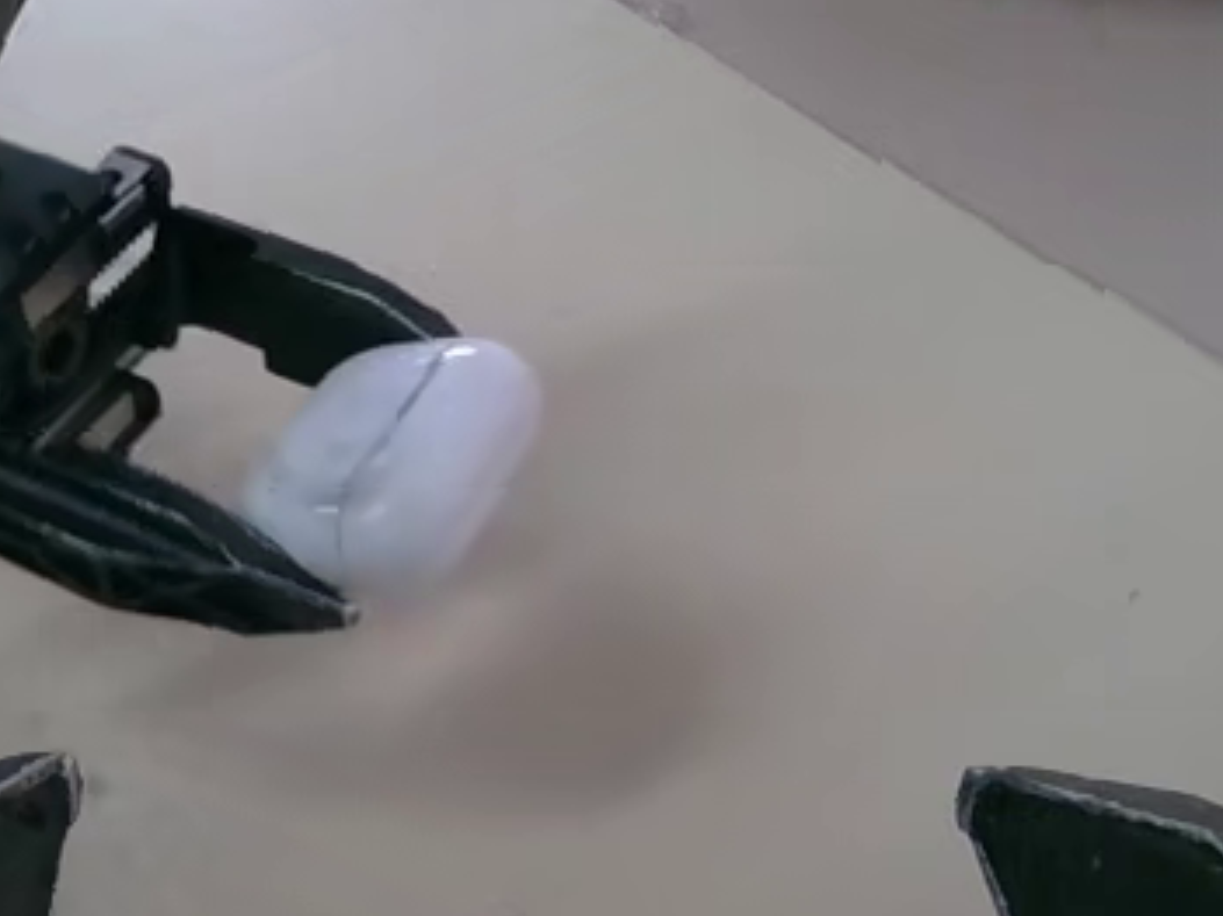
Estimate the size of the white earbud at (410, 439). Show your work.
Actual size ≈ 4.7 cm
Endpoints: (319, 571), (478, 342)
Size in the image = √((478 − 319)² + (571 − 342)²) = 279 px
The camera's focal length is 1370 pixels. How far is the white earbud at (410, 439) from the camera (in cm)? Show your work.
Depth = focal length × actual size ÷ size in the image = 1370 × 4.7 ÷ 279 = 23.1 cm
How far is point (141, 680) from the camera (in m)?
0.29
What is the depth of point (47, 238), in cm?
23.7
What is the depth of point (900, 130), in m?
0.38
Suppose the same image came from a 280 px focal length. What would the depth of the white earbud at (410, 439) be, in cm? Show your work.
Depth = focal length × actual size ÷ size in the image = 280 × 4.7 ÷ 279 = 4.7 cm
